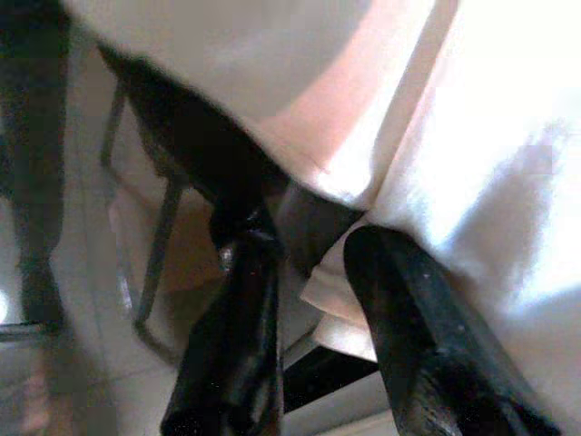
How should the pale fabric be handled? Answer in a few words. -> Pinch an edge and lift gently.
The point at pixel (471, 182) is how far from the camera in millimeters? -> around 71 millimeters
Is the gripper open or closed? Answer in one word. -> Open
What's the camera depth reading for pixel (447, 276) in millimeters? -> around 74 millimeters
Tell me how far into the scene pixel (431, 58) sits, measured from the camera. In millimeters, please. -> around 66 millimeters
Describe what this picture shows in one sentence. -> A blurry close-up shows two black gripper fingers near pale fabric, with dark metal legs and a light tiled floor in the background.
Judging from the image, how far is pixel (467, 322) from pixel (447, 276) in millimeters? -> around 15 millimeters
